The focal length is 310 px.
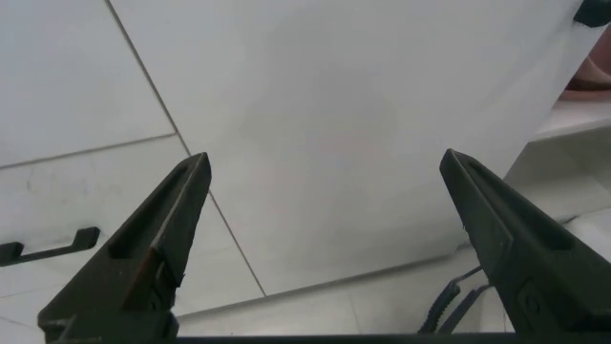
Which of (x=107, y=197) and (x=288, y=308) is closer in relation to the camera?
(x=107, y=197)

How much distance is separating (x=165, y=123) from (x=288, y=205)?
0.164 m

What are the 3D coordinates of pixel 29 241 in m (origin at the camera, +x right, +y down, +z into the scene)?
(-0.276, 0.064, 0.309)

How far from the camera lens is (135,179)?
0.269 meters

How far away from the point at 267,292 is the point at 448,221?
12.94 inches

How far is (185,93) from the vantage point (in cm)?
21.4

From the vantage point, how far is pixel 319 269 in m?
0.523

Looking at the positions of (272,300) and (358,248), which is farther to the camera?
(272,300)

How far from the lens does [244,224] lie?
0.364 metres

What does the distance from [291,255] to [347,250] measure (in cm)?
9.0

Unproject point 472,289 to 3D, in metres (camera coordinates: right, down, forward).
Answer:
(0.354, 0.237, 0.659)

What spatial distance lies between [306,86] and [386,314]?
0.560 metres

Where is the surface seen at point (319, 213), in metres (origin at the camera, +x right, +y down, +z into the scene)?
(0.017, 0.044, 0.380)

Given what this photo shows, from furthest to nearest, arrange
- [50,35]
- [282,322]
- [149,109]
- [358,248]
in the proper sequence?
[282,322]
[358,248]
[149,109]
[50,35]

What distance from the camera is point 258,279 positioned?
19.77 inches

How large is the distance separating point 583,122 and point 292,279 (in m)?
0.472

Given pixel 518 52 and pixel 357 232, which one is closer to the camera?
pixel 518 52

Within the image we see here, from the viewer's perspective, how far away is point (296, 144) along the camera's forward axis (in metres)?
0.278

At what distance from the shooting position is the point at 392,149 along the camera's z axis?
1.030ft

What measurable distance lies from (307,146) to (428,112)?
0.371ft

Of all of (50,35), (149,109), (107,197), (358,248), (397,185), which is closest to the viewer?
(50,35)

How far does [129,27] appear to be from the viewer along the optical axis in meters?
0.174

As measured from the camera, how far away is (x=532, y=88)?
0.289 meters
